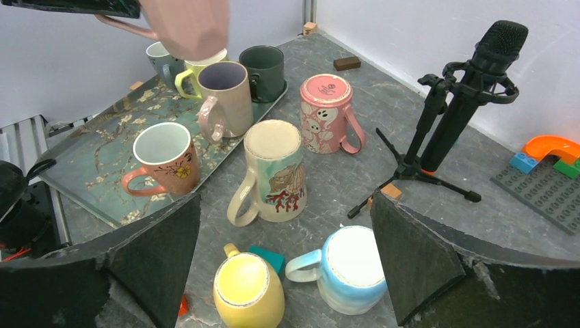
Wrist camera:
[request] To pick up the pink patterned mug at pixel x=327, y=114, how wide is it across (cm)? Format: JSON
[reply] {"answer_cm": 9}
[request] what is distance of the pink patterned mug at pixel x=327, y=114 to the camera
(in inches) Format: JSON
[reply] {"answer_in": 18}
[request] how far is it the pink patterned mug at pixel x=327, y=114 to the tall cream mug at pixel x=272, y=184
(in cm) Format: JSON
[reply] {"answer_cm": 16}
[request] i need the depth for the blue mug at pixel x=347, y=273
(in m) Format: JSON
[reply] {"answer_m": 0.32}
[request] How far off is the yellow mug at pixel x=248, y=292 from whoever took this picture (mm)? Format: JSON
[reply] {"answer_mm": 295}
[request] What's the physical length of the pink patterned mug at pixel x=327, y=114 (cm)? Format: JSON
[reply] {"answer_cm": 13}
